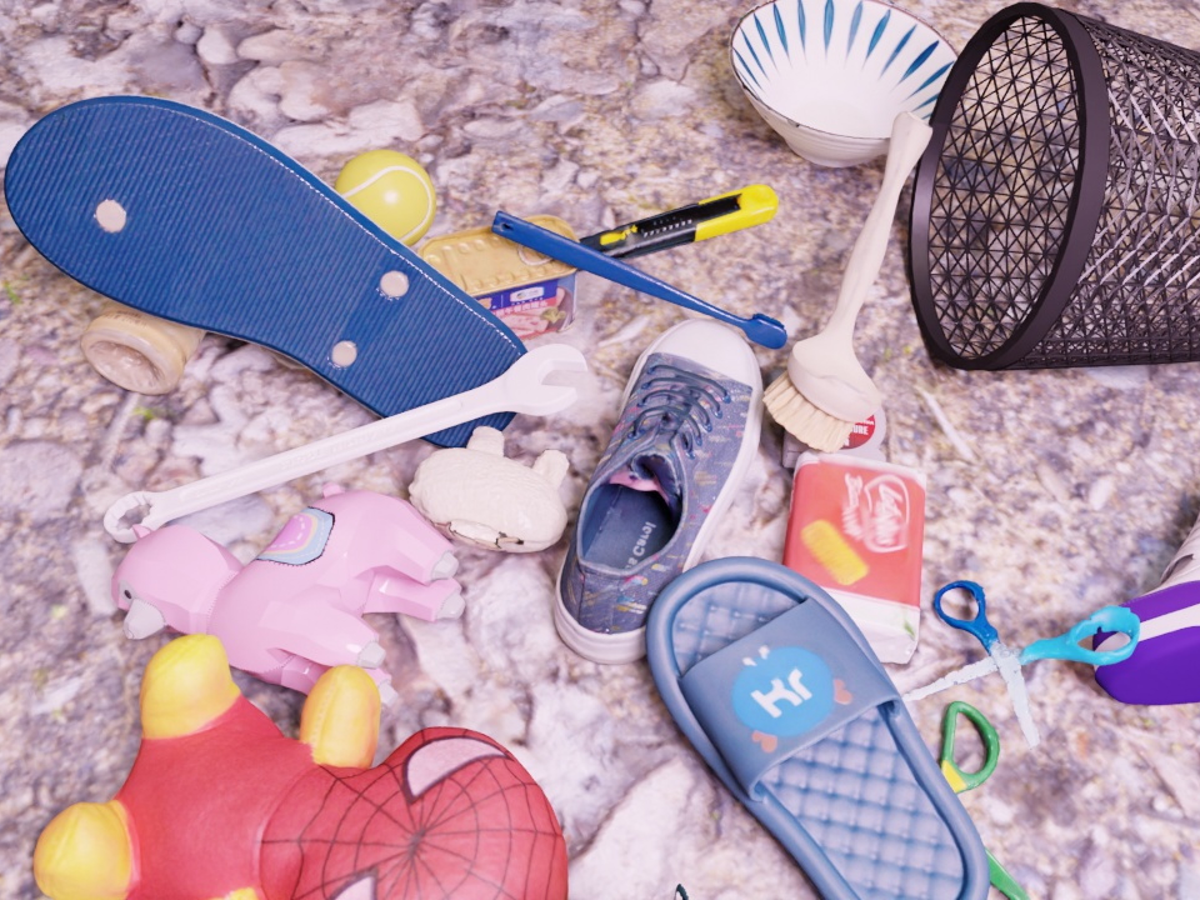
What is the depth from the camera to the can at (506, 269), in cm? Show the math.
Edges: (435, 268), (575, 268)
Real size parallel to the image plane ≈ 8.8 cm
Apparent size = 575 − 435 = 140 px
Focal length ≈ 1150 px
Distance from the camera = focal length × real size ÷ apparent size = 1150 × 8.8 ÷ 140 = 72.3 cm
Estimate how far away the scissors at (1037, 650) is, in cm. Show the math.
Edges: (935, 593), (1132, 654)
Real size parallel to the image plane ≈ 10.8 cm
Apparent size = √((1132 − 935)² + (654 − 593)²) = 206 px
Distance from the camera = focal length × real size ÷ apparent size = 1150 × 10.8 ÷ 206 = 60.3 cm
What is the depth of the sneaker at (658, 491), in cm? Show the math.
Edges: (724, 323), (595, 662)
Real size parallel to the image plane ≈ 20.3 cm
Apparent size = √((724 − 595)² + (662 − 323)²) = 363 px
Distance from the camera = focal length × real size ÷ apparent size = 1150 × 20.3 ÷ 363 = 64.3 cm
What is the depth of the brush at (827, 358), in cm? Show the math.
Edges: (930, 126), (786, 432)
Real size parallel to the image plane ≈ 21.0 cm
Apparent size = √((930 − 786)² + (432 − 126)²) = 338 px
Distance from the camera = focal length × real size ÷ apparent size = 1150 × 21.0 ÷ 338 = 71.4 cm
